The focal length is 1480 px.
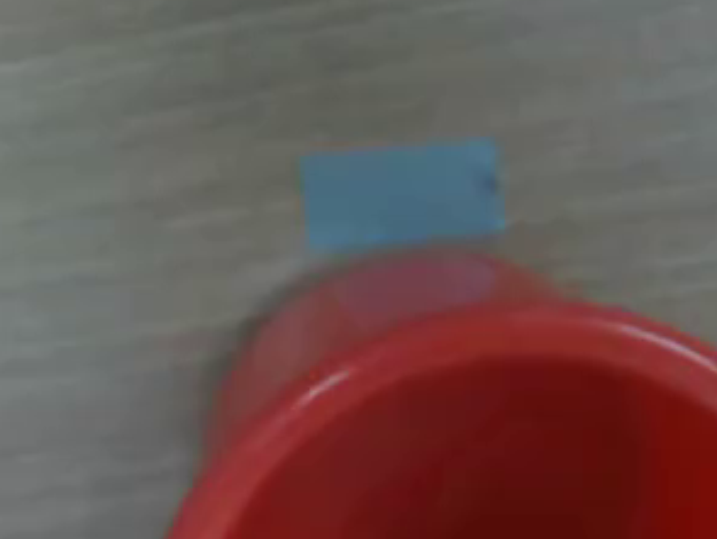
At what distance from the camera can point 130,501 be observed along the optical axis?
0.860 ft

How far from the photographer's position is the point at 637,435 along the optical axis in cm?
26.2

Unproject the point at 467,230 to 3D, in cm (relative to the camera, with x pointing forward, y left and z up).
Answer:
(25.8, -1.9, 0.7)

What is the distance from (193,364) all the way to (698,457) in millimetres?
85

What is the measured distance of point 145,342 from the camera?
256 millimetres

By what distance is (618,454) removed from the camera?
0.864 ft

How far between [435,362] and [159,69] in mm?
86

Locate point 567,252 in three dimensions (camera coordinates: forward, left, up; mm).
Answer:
(262, -36, 3)

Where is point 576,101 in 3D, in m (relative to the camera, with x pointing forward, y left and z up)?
(0.256, -0.037, 0.029)

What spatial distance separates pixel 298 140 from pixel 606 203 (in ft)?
0.179

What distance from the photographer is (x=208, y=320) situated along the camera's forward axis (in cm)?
25.7

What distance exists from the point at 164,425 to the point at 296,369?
0.064 meters

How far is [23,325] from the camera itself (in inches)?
9.95

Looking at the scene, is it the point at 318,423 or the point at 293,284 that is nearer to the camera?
the point at 318,423

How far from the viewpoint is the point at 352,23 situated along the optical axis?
24.8cm

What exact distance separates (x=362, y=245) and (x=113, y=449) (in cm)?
5.7

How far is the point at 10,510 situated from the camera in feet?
0.853

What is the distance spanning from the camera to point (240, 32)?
0.246 meters

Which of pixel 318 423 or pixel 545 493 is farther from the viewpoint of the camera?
pixel 545 493

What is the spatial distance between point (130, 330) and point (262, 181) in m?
0.034
